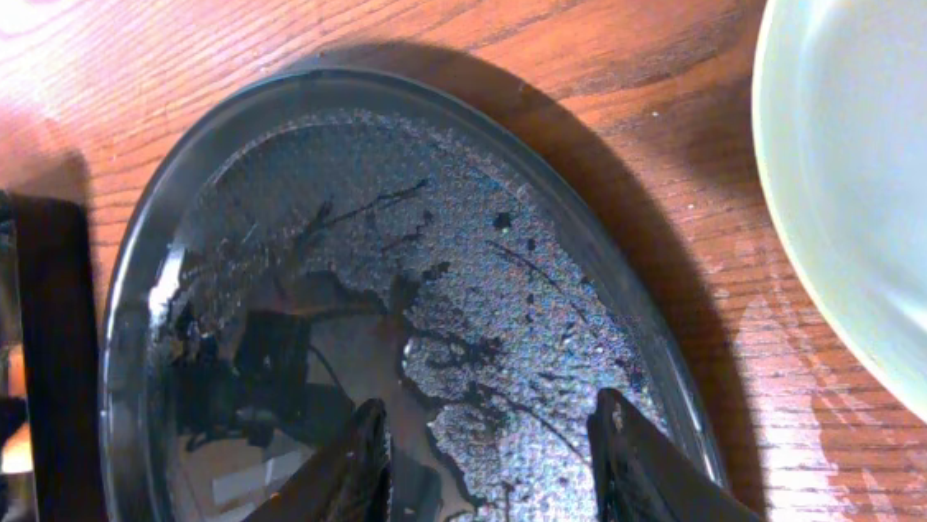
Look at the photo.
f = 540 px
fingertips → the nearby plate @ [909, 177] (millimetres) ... 125
